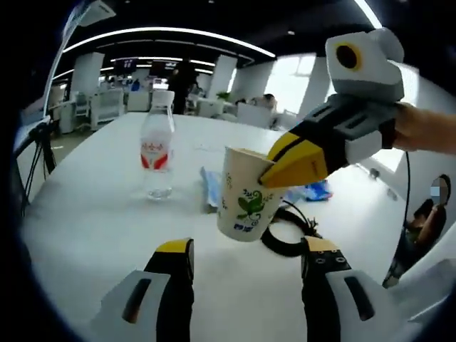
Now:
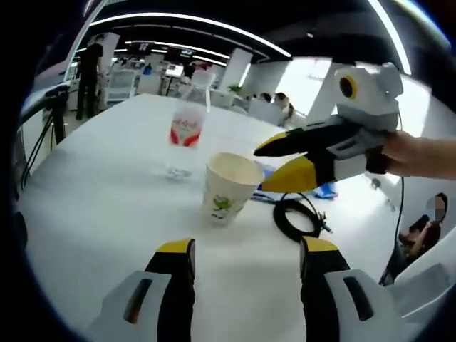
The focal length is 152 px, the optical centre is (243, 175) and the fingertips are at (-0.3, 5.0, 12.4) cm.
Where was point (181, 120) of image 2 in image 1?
[147, 144]
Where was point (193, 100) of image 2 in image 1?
[155, 122]
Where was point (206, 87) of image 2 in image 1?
[167, 106]
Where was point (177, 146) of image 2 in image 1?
[149, 170]
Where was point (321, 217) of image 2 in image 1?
[312, 224]
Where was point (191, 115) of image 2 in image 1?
[155, 137]
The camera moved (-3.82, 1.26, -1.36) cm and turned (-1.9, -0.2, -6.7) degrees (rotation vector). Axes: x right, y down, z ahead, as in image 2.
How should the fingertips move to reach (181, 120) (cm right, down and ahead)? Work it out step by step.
In image 1: (147, 144)
Lens distortion: too large to triangulate
Depth by eye ≈ 18.7 cm
Right of the camera ≈ -8.5 cm
Down from the camera ≈ -7.6 cm
Offset = (right, down, depth) − fingertips = (-8.5, -7.6, 18.7) − (-0.3, 5.0, 12.4) = (-8.2, -12.6, 6.3) cm
Between the fingers? no
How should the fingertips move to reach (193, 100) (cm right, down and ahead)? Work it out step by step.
In image 1: (155, 122)
Lens distortion: too large to triangulate
Depth by eye ≈ 18.1 cm
Right of the camera ≈ -6.8 cm
Down from the camera ≈ -10.3 cm
Offset = (right, down, depth) − fingertips = (-6.8, -10.3, 18.1) − (-0.3, 5.0, 12.4) = (-6.5, -15.3, 5.7) cm
Between the fingers? no
